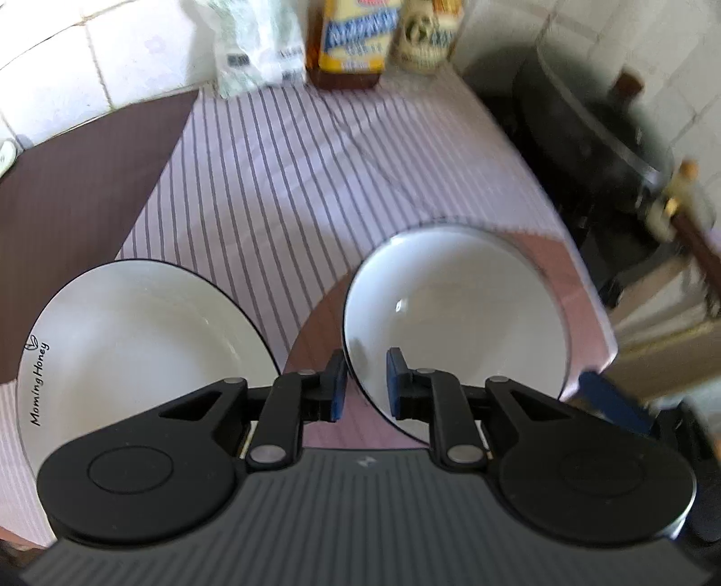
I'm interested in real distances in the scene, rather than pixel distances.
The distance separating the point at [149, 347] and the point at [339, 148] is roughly 23 centimeters.
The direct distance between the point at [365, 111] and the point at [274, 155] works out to 11 centimeters.
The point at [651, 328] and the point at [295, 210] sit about 113 centimeters from each other.
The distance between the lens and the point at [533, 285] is 17 centimeters.
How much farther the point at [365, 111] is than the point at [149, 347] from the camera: 13 centimeters.
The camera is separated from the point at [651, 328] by 79 centimeters.
